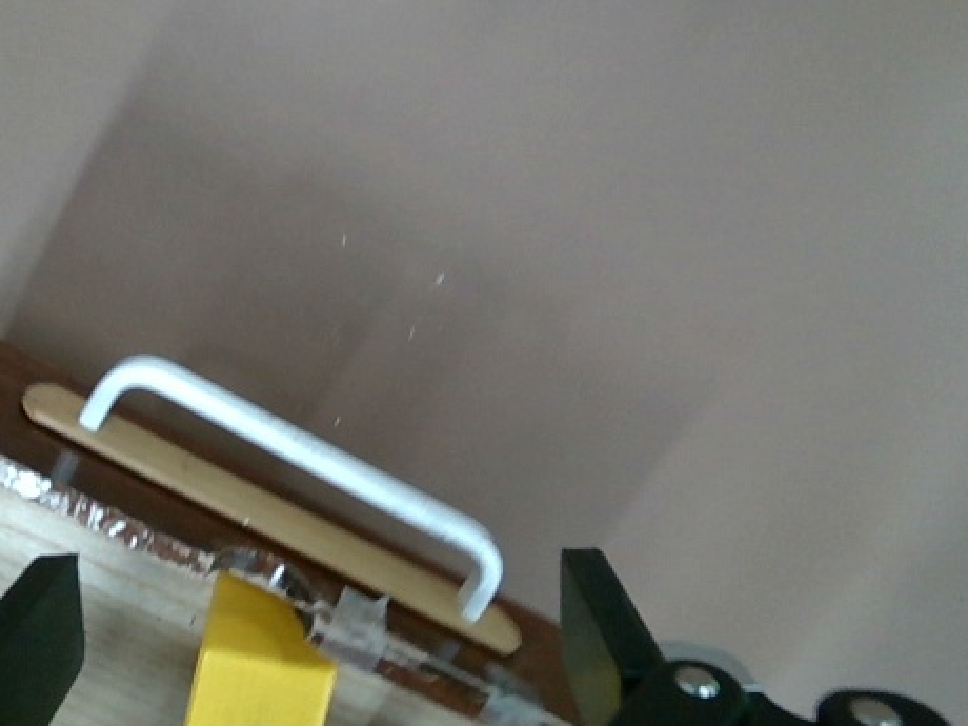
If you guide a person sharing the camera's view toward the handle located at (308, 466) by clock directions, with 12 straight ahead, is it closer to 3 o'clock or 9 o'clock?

9 o'clock

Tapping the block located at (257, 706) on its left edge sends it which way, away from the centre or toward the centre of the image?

toward the centre

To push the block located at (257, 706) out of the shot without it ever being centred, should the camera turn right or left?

right

